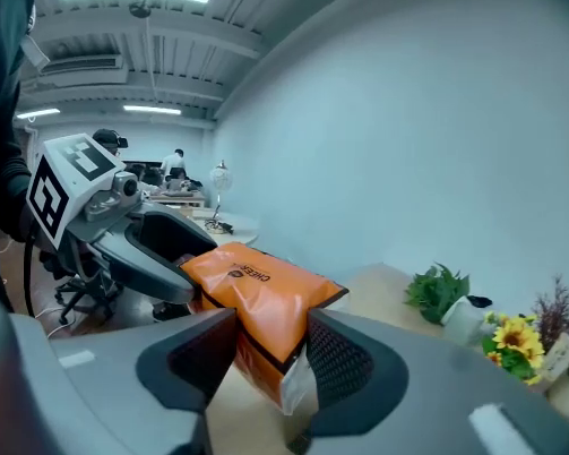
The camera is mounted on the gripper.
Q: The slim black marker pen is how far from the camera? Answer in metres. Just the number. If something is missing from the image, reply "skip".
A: skip
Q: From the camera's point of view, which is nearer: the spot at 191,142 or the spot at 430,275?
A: spot at 430,275
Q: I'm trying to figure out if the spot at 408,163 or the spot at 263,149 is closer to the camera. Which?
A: spot at 408,163
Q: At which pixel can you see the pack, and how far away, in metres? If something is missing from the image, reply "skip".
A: 258,297, 0.10 metres
